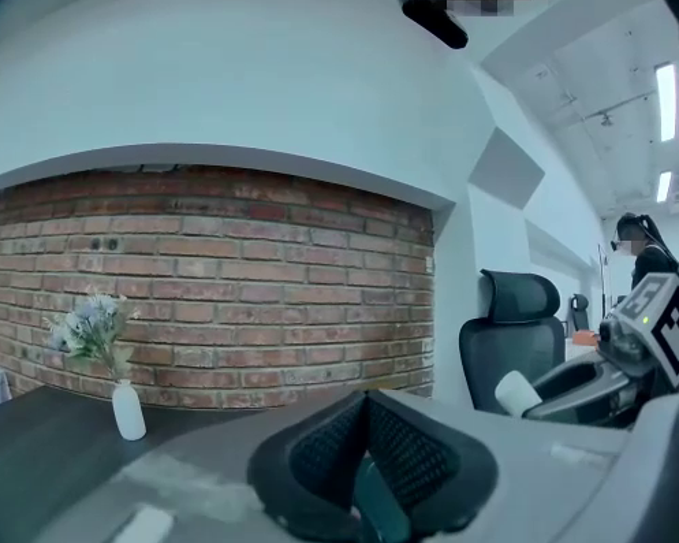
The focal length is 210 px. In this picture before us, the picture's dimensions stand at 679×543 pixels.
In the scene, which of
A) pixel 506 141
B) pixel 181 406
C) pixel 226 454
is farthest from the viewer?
pixel 506 141

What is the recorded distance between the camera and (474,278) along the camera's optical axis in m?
0.550

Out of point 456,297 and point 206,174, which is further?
point 456,297

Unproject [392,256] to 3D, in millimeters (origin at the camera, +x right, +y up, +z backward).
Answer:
(180, 52, -681)

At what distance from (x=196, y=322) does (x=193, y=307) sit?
3.9 cm

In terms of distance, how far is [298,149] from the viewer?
478mm

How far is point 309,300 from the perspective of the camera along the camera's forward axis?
1.892ft

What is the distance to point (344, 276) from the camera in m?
0.618

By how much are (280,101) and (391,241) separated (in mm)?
542

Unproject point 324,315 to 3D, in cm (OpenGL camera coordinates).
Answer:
(-4.4, -12.6, -58.3)

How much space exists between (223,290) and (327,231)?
0.335 metres

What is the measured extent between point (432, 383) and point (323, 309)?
1.674 ft

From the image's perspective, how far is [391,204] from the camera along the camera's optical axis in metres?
0.705

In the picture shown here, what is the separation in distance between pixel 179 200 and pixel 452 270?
2.847ft

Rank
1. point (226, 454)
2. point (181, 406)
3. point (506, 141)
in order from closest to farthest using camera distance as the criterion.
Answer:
point (226, 454) → point (181, 406) → point (506, 141)

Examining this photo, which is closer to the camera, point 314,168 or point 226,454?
point 226,454

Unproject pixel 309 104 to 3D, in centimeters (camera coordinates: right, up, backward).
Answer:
(-9.3, 47.6, -50.4)

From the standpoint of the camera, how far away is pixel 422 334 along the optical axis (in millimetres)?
679

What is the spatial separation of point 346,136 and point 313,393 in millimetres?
739

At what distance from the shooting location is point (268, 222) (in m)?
0.568

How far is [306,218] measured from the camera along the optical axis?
604 mm

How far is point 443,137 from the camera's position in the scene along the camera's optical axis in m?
0.658
